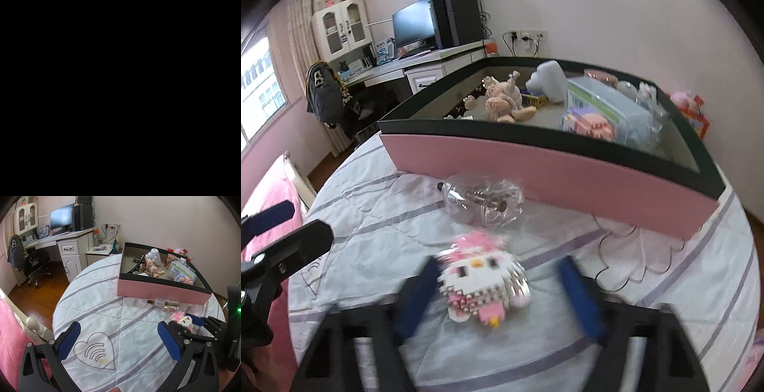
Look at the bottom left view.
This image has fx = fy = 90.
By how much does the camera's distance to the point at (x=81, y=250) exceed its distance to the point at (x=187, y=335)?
Approximately 0.810 metres.
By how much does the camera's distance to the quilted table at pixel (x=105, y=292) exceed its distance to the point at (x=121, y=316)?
Approximately 0.038 metres.
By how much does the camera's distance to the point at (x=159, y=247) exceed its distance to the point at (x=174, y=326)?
Approximately 1.009 metres.
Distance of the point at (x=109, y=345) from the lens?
Approximately 0.129 metres.
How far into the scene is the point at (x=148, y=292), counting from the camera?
Approximately 0.189 metres.
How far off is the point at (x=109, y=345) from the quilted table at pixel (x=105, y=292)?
Approximately 0.115 metres.
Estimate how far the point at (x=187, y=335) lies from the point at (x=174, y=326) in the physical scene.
Approximately 0.031 metres.
